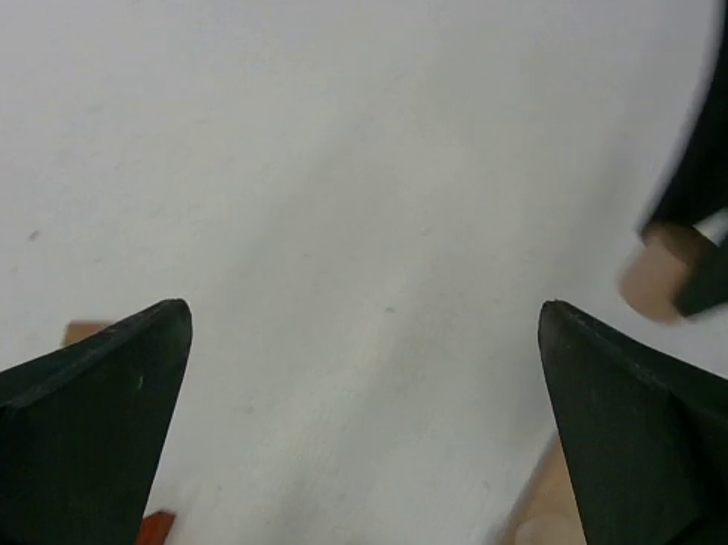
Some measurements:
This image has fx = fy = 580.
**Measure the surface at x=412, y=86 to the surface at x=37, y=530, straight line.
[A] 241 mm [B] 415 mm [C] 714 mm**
[B]

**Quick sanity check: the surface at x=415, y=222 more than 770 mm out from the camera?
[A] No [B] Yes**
[A]

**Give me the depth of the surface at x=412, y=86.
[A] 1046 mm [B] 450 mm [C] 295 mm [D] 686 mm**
[B]

